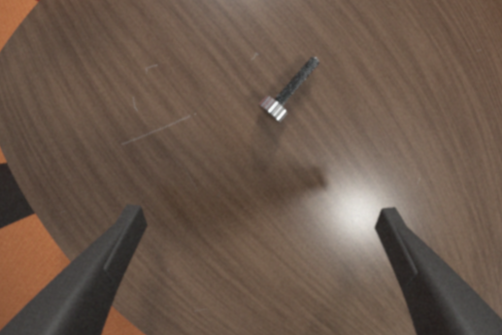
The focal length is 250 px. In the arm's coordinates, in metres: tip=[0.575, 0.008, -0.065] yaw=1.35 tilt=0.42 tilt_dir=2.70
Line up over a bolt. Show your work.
Bolt: pixel (286, 92)
Where the gripper would land: (255, 203)
Gap right in the image ≈ 0.014 m
Gap up in the image ≈ 0.058 m
Image right, in the arm's axes = (cos(yaw), sin(yaw)) = (cos(1.35), sin(1.35)) = (0.219, 0.976)
Image up, in the arm's axes = (-sin(yaw), cos(yaw)) = (-0.976, 0.219)
Move = gap right × image right + gap up × image up = 0.014 × (0.219, 0.976) + 0.058 × (-0.976, 0.219) = (-0.054, 0.026) m
Goal = tip + move = (0.575, 0.008) + (-0.054, 0.026) = (0.521, 0.034) m
Length of the move = √((-0.054)² + 0.026²) = 0.060 m
Lined up before moving (within 0.02 m)? 0.060 ≥ 0.02, so no
